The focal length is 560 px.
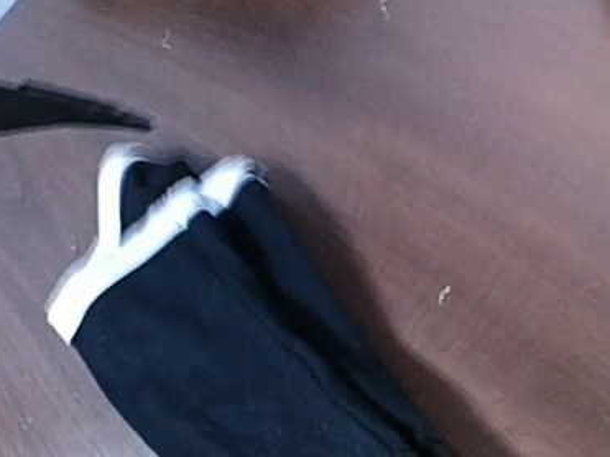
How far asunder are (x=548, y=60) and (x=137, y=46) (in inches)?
10.10

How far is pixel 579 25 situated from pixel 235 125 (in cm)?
17.7

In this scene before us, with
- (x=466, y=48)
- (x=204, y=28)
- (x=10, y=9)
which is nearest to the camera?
(x=466, y=48)

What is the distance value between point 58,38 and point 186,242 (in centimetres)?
28.3

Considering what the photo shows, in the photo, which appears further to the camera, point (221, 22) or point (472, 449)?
point (221, 22)

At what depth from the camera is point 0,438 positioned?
0.268m

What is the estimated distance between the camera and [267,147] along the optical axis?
0.268 metres

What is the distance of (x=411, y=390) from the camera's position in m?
0.195

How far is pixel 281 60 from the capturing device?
288 millimetres

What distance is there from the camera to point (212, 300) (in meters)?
0.212

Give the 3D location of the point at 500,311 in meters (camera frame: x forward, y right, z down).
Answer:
(0.194, 0.072, 0.030)

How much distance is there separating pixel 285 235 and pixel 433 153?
0.072m

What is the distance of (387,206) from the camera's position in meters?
0.229

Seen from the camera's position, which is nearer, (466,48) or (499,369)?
(499,369)

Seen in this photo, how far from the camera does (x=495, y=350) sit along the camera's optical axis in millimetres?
189

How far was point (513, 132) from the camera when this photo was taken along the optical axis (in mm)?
220

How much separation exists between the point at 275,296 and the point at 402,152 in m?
0.084

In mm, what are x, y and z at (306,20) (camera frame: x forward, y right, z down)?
(295, 1, -115)

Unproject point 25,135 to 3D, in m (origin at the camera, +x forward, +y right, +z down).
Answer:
(0.368, -0.203, -0.070)

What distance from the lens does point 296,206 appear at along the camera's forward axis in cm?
24.7

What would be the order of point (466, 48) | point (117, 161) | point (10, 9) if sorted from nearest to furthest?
point (466, 48)
point (117, 161)
point (10, 9)

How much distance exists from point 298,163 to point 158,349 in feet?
0.341

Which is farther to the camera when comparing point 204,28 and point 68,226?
point 204,28
